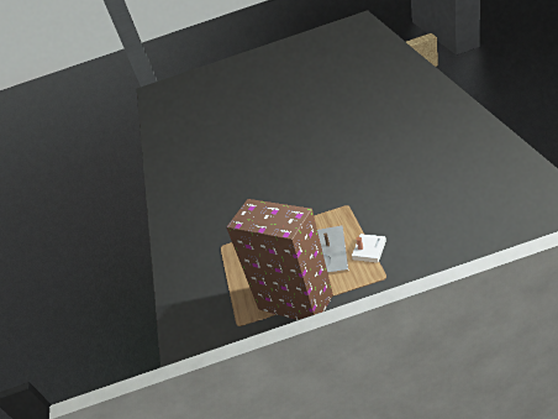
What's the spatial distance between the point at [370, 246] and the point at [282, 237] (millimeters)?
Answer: 340
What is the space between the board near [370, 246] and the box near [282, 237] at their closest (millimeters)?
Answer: 112
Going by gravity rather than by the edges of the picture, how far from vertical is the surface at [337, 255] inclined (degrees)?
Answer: 89
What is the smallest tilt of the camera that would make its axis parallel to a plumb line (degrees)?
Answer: 52
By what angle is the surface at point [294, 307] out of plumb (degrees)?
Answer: 0
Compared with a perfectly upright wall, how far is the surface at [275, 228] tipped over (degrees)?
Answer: 90
